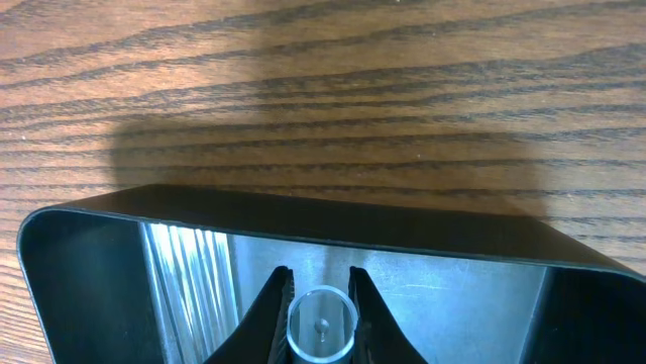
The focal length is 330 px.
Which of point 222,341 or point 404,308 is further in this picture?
point 222,341

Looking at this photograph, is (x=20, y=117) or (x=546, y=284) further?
(x=20, y=117)

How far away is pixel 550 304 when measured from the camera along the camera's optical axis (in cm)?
11.8

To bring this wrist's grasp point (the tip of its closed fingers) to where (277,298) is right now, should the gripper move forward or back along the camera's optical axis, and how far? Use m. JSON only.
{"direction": "back", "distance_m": 0.017}

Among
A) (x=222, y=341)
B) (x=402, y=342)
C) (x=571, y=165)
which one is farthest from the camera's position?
(x=222, y=341)

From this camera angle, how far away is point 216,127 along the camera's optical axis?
128mm

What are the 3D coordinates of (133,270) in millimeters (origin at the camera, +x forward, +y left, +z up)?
(146, 84, -38)

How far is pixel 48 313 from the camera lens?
11.4cm

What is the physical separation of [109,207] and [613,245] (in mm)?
167

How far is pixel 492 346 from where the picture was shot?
5.23 inches

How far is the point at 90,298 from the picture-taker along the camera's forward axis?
0.128m

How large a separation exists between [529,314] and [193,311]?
145mm

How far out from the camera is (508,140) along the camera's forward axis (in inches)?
4.30

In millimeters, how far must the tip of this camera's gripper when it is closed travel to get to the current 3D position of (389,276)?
45

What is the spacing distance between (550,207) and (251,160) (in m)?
0.109

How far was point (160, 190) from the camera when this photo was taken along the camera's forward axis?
5.12 inches

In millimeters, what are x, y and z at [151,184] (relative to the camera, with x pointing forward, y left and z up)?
(140, 73, 0)

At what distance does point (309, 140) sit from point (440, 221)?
0.054 meters

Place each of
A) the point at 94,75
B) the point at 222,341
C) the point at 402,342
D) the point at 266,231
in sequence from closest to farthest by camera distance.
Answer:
the point at 402,342 < the point at 266,231 < the point at 94,75 < the point at 222,341

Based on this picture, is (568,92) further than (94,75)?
No

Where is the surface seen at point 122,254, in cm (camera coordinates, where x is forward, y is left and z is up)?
(13.9, 8.5, -2.9)

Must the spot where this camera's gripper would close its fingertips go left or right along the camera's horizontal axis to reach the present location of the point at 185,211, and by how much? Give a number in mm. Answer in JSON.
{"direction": "left", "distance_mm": 44}

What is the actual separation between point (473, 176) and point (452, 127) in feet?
0.061

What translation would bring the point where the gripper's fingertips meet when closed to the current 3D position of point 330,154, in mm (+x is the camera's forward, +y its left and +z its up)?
(24, -2, 40)

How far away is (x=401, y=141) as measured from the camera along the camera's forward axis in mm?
116

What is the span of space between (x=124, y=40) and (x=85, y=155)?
5.5cm

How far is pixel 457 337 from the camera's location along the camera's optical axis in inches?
5.32
